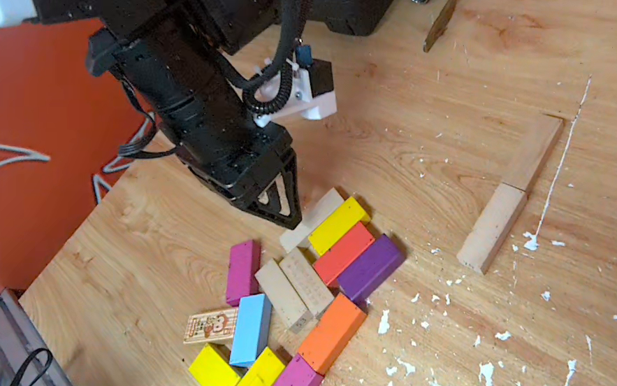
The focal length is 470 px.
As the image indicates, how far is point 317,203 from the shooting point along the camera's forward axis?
508 mm

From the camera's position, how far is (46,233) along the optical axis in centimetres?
72.1

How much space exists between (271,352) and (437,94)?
0.986ft

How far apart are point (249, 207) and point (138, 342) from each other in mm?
215

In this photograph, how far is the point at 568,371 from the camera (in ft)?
1.001

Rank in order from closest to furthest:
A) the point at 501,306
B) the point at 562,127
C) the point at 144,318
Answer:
the point at 501,306 → the point at 562,127 → the point at 144,318

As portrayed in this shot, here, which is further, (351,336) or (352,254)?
(352,254)

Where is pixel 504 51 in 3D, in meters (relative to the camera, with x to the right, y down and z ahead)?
(0.215, -0.144, 0.484)

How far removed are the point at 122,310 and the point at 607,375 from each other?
1.645 feet

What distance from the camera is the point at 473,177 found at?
1.399 feet

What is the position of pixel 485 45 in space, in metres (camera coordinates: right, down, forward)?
(0.199, -0.154, 0.502)

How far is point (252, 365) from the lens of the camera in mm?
438

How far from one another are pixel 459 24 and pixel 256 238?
33.1 centimetres

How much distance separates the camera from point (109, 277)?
24.44 inches

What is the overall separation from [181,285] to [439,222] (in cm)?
29.8

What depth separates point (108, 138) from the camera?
738mm

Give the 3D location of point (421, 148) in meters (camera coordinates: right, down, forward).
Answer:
(0.120, -0.043, 0.477)

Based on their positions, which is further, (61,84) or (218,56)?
(61,84)

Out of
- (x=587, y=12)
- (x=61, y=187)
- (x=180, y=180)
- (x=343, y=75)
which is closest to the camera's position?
(x=587, y=12)

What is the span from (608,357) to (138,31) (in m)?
0.378

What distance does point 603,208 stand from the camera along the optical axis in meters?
0.347

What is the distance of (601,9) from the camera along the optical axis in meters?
0.445

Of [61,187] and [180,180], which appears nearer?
[180,180]
